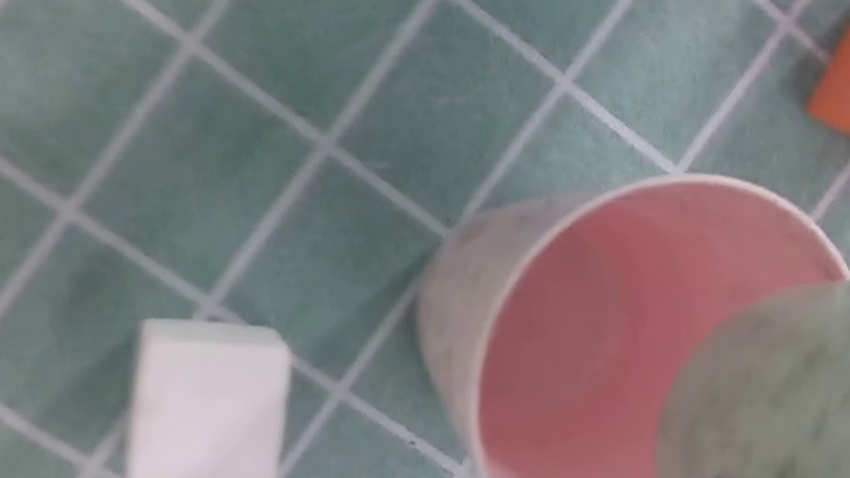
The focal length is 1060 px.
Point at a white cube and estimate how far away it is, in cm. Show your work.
Pixel: (210, 398)
Edge pixels: (132, 402), (285, 415)
Apparent span = √((285 - 132)² + (415 - 402)²) = 154 px
Real span ≈ 3.4 cm
Distance = focal length × real span / apparent span = 1060 × 3.4 / 154 = 23.4 cm
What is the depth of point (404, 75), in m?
0.265
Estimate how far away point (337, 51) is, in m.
0.261
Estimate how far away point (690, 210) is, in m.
0.223
